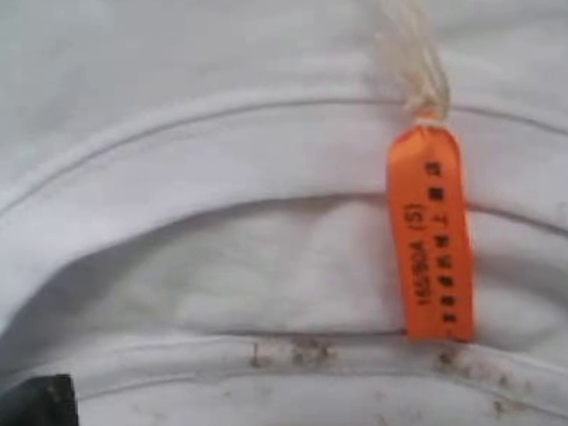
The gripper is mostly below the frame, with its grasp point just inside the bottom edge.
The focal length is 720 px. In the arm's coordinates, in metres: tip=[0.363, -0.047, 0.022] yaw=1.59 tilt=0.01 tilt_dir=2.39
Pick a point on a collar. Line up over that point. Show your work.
Collar: at (321, 364)
Spot straight below the gripper: (354, 324)
Offset right in the picture ≈ -0.007 m
Offset up in the picture ≈ -0.011 m
Picture right, in the arm's axes = (cos(yaw), sin(yaw)) = (cos(1.59), sin(1.59)) = (-0.019, 1.000)
Picture up, in the arm's axes = (-sin(yaw), cos(yaw)) = (-1.000, -0.019)
Move = offset right × picture right + offset up × picture up = -0.007 × (-0.019, 1.000) + (-0.011) × (-1.000, -0.019) = (0.011, -0.007) m
Target = tip + move = (0.363, -0.047) + (0.011, -0.007) = (0.374, -0.054) m
Length of the move = √(0.011² + (-0.007)²) = 0.013 m
Lined up before the move (within 0.02 m)? 0.013 < 0.02, so yes
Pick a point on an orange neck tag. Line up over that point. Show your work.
Orange neck tag: at (428, 233)
Spot straight below the gripper: (354, 324)
Offset right in the picture ≈ 0.013 m
Offset up in the picture ≈ 0.024 m
Picture right, in the arm's axes = (cos(yaw), sin(yaw)) = (cos(1.59), sin(1.59)) = (-0.019, 1.000)
Picture up, in the arm's axes = (-sin(yaw), cos(yaw)) = (-1.000, -0.019)
Move = offset right × picture right + offset up × picture up = 0.013 × (-0.019, 1.000) + 0.024 × (-1.000, -0.019) = (-0.024, 0.013) m
Target = tip + move = (0.363, -0.047) + (-0.024, 0.013) = (0.339, -0.034) m
Length of the move = √((-0.024)² + 0.013²) = 0.027 m
Lined up before the move (within 0.02 m)? 0.027 ≥ 0.02, so no
